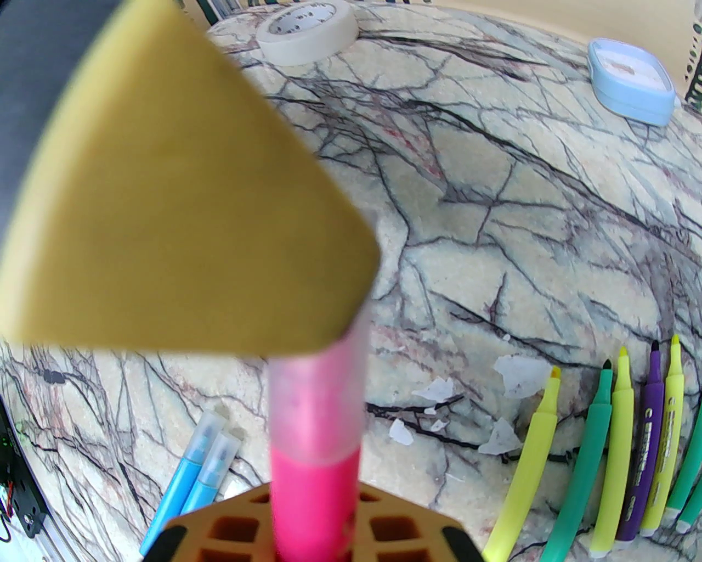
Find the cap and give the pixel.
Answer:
(321,390)

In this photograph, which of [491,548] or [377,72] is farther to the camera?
[377,72]

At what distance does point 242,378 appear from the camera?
0.22 metres

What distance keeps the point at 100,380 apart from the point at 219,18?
0.68 meters

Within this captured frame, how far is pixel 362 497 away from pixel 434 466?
111 millimetres

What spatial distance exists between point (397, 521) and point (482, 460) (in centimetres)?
12.2

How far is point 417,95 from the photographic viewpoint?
274 mm

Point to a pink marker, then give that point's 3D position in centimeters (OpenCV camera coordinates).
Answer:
(313,483), at (0.0, 3.1, 5.2)

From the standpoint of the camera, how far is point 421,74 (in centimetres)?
28.4

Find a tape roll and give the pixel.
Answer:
[307,24]

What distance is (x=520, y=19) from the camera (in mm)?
295

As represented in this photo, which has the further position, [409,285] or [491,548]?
[409,285]

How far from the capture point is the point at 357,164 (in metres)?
0.26

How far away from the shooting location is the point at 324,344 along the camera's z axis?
4.5 centimetres

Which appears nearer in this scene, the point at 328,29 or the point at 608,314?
the point at 608,314

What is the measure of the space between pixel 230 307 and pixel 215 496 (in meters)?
0.21

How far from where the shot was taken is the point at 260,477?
194 mm

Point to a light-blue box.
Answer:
(630,82)

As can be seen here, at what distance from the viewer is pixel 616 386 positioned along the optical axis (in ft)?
0.46

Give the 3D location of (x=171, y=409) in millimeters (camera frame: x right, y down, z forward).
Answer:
(-100, 87, 231)

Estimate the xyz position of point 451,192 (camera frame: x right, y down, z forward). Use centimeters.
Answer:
(9.0, -6.1, 22.8)
